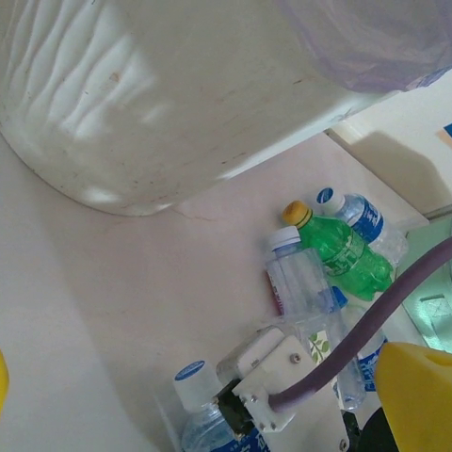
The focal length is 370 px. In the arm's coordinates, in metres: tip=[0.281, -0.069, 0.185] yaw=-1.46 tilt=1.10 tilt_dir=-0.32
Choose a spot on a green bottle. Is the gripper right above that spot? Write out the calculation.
Green bottle: pixel (356, 268)
Spot straight below the gripper: (1, 397)
Gap right in the picture ~ 0.348 m
Gap up in the picture ~ 0.146 m
Picture right, in the arm's axes = (cos(yaw), sin(yaw)) = (cos(-1.46), sin(-1.46)) = (0.111, -0.994)
Picture up, in the arm's axes = (-sin(yaw), cos(yaw)) = (0.994, 0.111)
Move = gap right * picture right + gap up * picture up = 0.348 * (0.111, -0.994) + 0.146 * (0.994, 0.111) = (0.184, -0.330) m
Target = tip + move = (0.281, -0.069) + (0.184, -0.330) = (0.465, -0.399) m
Length of the move = sqrt(0.184**2 + (-0.330)**2) = 0.378 m
Lined up (within 0.02 m)? 0.378 >= 0.02, so no
